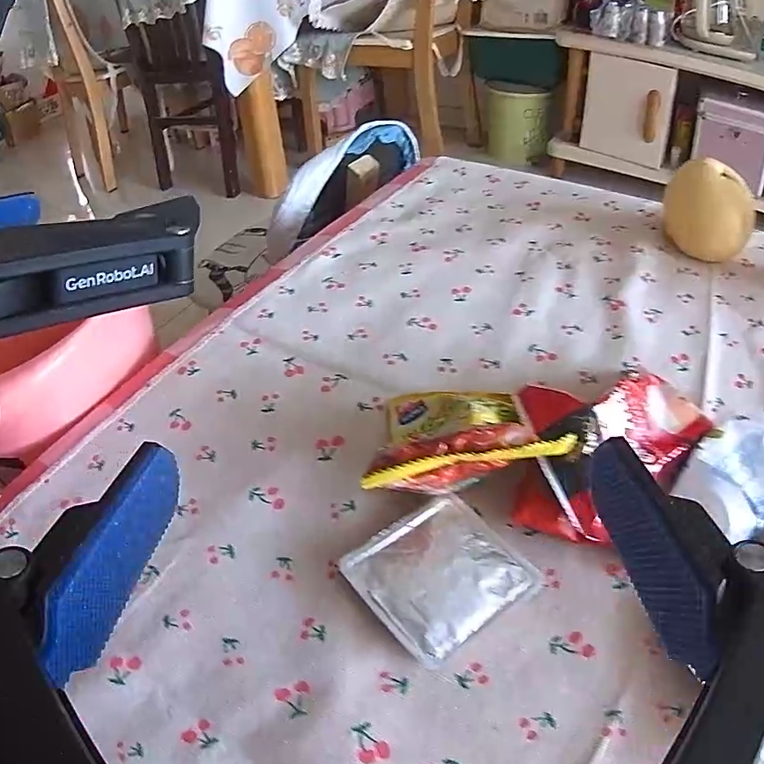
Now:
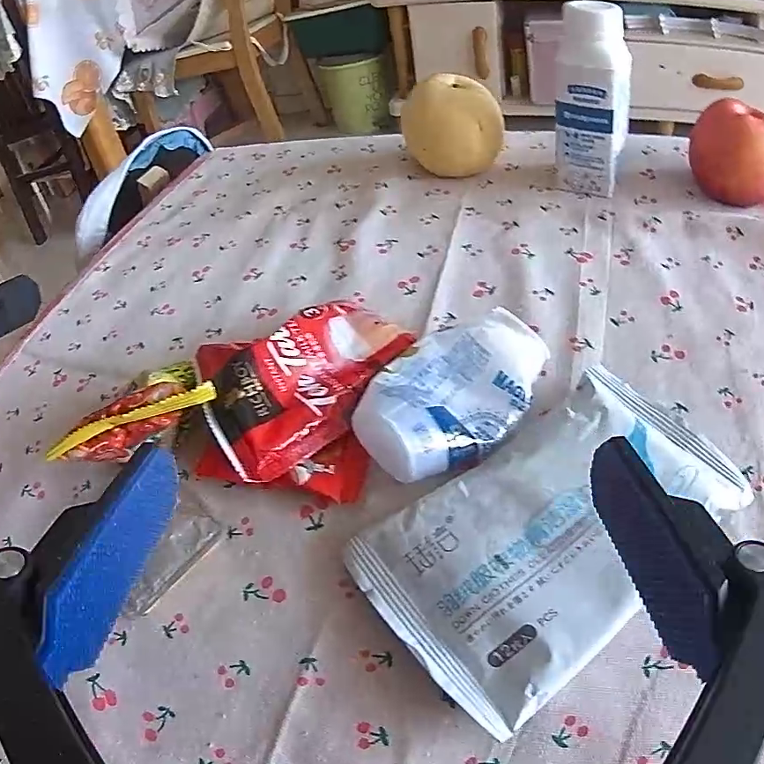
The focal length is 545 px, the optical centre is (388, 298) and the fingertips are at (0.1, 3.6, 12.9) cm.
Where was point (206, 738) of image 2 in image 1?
out of view
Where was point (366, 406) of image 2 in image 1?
[694, 480]
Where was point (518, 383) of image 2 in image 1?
out of view
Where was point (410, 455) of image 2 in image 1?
[731, 531]
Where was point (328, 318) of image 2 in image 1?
[645, 385]
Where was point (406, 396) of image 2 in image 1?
[724, 476]
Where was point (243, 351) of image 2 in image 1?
[588, 405]
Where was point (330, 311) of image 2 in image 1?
[646, 379]
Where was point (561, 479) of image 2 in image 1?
out of view
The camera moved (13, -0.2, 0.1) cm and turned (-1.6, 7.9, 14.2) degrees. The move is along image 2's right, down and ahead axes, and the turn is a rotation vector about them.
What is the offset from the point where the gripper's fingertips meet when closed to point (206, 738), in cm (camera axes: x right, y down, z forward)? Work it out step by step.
Match in image 1: out of view, so can't triangulate
Depth ≈ 14.1 cm
Right of the camera ≈ -6.6 cm
Down from the camera ≈ 16.0 cm
Offset = (right, down, depth) - fingertips = (-6.6, 16.0, 14.1) - (0.1, 3.6, 12.9) = (-6.7, 12.4, 1.2) cm
If I closed now, would that point be between the fingertips? no
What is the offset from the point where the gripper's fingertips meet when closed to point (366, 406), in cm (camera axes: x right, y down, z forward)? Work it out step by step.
Match in image 1: (694, 480)
Lens distortion: too large to triangulate
Depth ≈ 21.7 cm
Right of the camera = (x - centre x) * depth / focal length = (366 - 388) * 21.7 / 545 = -0.9 cm
Down from the camera = (y - centre y) * depth / focal length = (406 - 298) * 21.7 / 545 = 4.3 cm
Offset = (right, down, depth) - fingertips = (-0.9, 4.3, 21.7) - (0.1, 3.6, 12.9) = (-1.0, 0.7, 8.8) cm
If I closed now, would that point be between the fingertips? no
